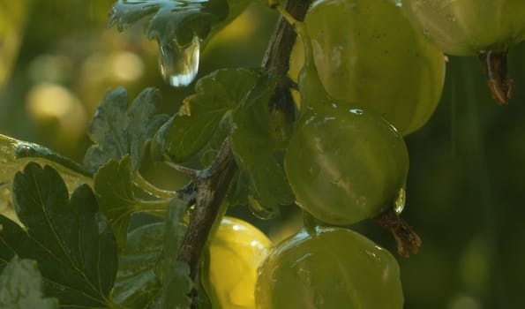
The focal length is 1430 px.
> What's the distance to the wet leaf located at (204, 112) from the camera position?
1. 13.6 inches
2. 41.3 inches
3. 7.8 inches
4. 23.7 inches
3
> Am I right that the hanging water drop located at (179, 62) is closer to the camera than the ripe gooseberry located at (342, 154), or not?
1. No
2. Yes
1
> From where this photo was taken, how far away is the green leaf located at (259, 151)?
1. 19.7 inches
2. 32.3 inches
3. 12.1 inches
4. 7.4 inches
4
